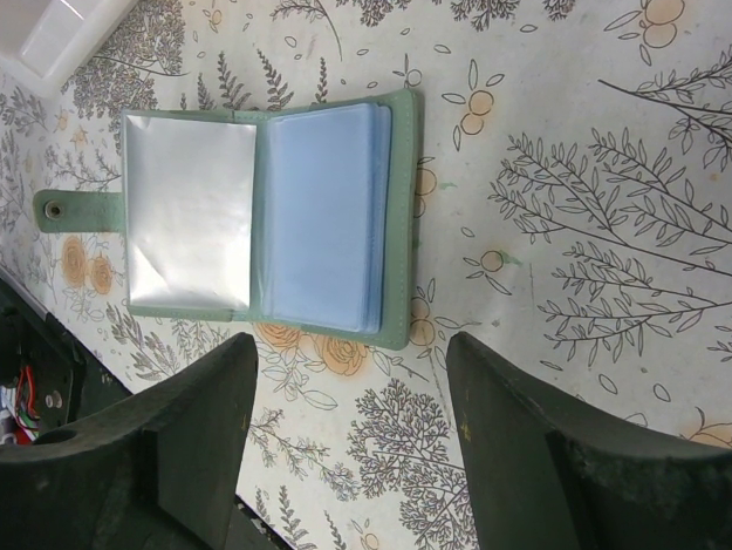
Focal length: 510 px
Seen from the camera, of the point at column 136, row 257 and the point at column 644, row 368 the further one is the point at column 136, row 257.
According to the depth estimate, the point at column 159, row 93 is 300 mm from the camera.
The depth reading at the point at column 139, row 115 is 231 mm.
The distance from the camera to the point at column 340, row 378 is 234 mm.
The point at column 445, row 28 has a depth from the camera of 195 mm.
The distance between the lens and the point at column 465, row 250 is 196 mm.
